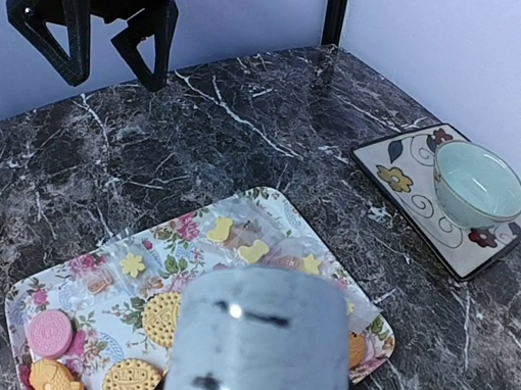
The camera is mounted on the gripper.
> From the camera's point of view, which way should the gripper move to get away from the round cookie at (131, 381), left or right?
right
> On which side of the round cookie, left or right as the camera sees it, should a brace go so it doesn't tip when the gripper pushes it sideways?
left
